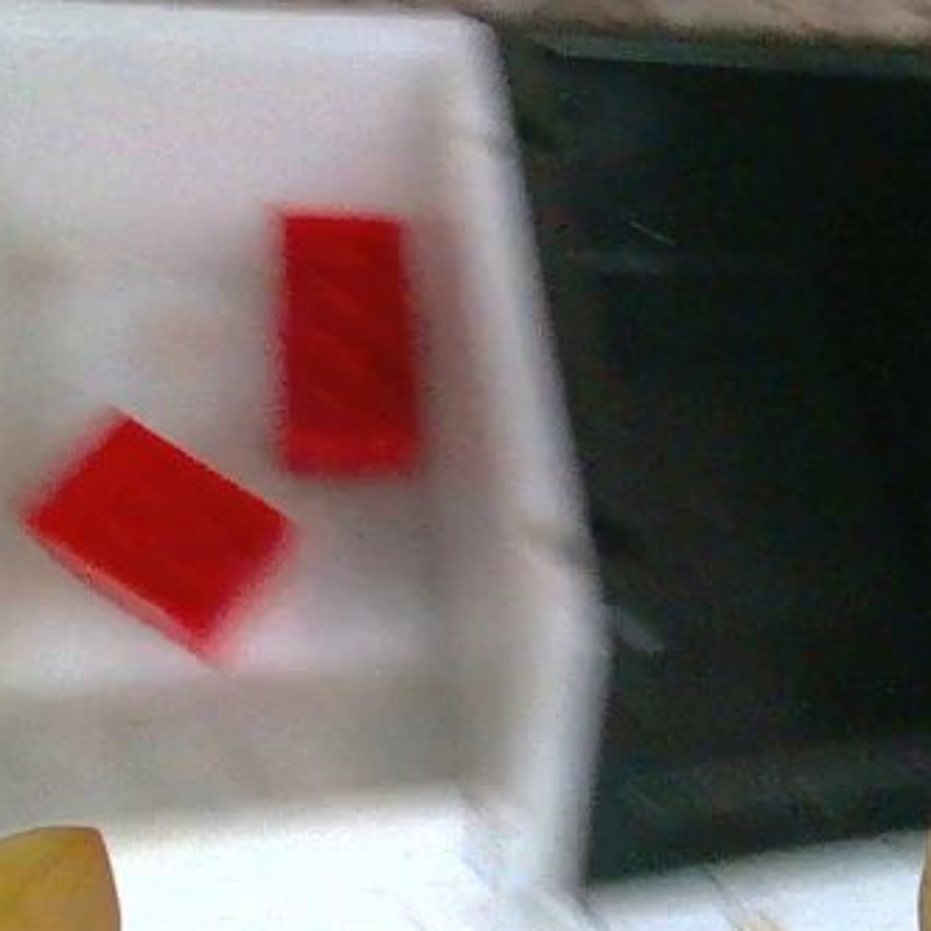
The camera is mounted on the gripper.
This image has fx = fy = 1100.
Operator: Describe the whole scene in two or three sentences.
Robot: Two red rectangular blocks lie apart from each other in a pale, whitish tray on the left. A dark, nearly black tray or bin with no obvious objects in it is on the right. The image is somewhat blurry, and yellowish gripper tips show at the lower edges.
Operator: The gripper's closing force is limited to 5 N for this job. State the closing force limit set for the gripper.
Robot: The closing force limit is 5 N.
Operator: Is the black bin @ (825, 416) leftwards compared to the claw?
Robot: No
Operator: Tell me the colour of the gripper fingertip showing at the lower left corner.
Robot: The fingertip is yellow.
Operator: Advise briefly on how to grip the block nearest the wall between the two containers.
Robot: Grip across its narrower sides.
